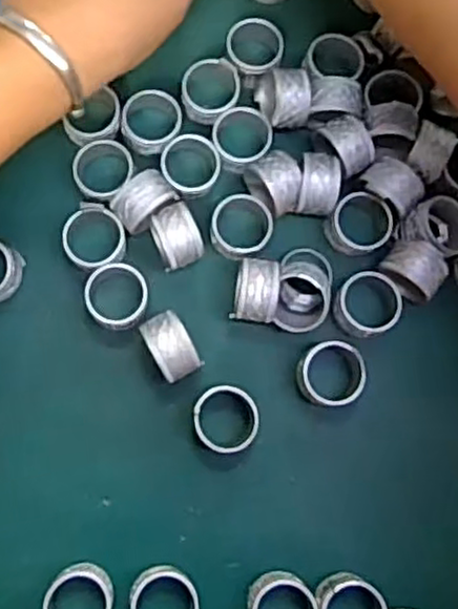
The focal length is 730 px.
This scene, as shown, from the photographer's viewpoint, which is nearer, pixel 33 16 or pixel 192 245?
pixel 33 16

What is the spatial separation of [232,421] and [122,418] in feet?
0.159

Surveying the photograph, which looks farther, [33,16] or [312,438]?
[312,438]

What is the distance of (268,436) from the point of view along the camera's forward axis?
32.9 cm

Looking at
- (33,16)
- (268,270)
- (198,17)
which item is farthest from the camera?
(198,17)

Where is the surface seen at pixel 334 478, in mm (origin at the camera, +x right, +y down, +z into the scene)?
(46, 75, 328)

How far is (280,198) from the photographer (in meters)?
0.320

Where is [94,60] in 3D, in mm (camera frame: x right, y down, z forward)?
(-52, -94, 272)

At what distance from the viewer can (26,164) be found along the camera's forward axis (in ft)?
1.070

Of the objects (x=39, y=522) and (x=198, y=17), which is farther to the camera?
(x=198, y=17)

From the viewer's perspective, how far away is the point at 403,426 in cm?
33.8

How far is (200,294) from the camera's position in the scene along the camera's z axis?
1.094 feet

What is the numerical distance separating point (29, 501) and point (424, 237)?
0.677 ft

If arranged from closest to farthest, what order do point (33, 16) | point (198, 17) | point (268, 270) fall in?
point (33, 16) → point (268, 270) → point (198, 17)

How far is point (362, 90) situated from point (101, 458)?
204 millimetres

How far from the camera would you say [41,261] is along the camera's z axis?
12.96 inches

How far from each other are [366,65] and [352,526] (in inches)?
8.46

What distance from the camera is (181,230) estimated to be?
0.311 meters

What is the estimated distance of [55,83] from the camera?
0.266 meters

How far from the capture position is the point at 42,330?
1.072 feet

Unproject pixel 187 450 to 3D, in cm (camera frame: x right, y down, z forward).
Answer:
(-1.8, 6.4, 32.4)

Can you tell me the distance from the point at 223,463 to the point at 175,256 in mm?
93

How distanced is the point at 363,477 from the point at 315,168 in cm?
13.7
